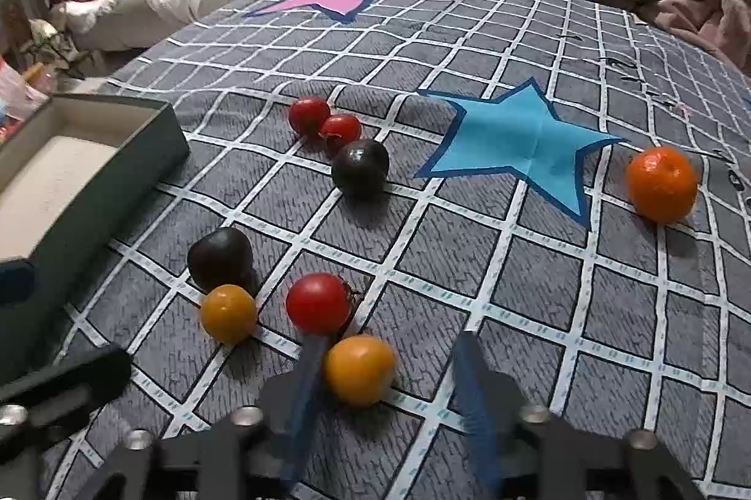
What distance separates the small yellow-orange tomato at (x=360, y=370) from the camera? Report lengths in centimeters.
11

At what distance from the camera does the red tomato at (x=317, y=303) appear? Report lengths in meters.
0.12

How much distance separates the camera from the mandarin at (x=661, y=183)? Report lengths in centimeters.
14

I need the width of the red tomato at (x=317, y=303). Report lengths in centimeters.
2

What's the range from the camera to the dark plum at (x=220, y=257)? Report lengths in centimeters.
13

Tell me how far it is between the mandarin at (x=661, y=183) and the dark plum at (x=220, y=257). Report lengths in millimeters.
192

